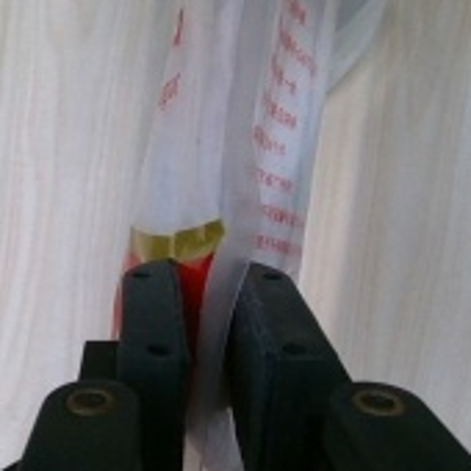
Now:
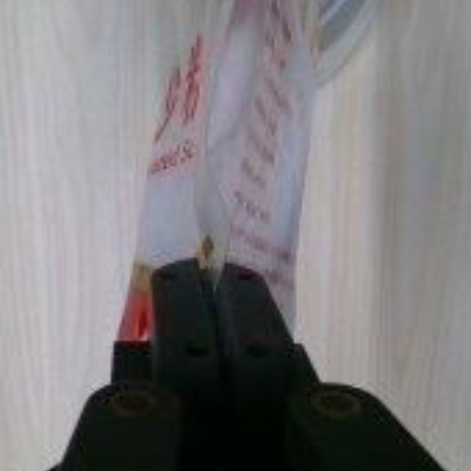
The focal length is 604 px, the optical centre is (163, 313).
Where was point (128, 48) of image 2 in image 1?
[120, 44]
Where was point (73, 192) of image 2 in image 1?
[37, 182]
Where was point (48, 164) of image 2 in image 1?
[15, 151]
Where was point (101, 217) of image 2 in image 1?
[62, 212]
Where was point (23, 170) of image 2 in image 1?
out of view
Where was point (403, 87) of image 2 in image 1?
[395, 115]
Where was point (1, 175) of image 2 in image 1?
out of view
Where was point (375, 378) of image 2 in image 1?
hidden
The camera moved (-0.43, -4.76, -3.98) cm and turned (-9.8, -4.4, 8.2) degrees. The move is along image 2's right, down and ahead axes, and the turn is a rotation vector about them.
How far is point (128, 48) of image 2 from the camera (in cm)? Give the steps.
Same point in image 1: (120, 44)
Lens distortion: small
Corrected for the turn = (120, 44) rotated by (9.8, 4.4, -8.2) degrees = (115, -83)
Parallax in y = -83 - 48 = -131 px
Pixels from centre = -83 - 313 = -396 px
Depth = (focal length * move down - pixels from centre * move ahead) / parallax = (604 * (-4.76) - (-396) * (-3.98)) / (-131) = (-2875.04 - 1576.08) / (-131) = -4451.12 / (-131) = 34.0 cm
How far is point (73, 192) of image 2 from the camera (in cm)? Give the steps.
Same point in image 1: (37, 182)
Lens distortion: small
Corrected for the turn = (37, 182) rotated by (9.8, 4.4, -8.2) degrees = (54, 89)
Parallax in y = 89 - 192 = -103 px
Pixels from centre = 89 - 313 = -224 px
Depth = (focal length * move down - pixels from centre * move ahead) / parallax = (604 * (-4.76) - (-224) * (-3.98)) / (-103) = (-2875.04 - 891.52) / (-103) = -3766.56 / (-103) = 36.6 cm
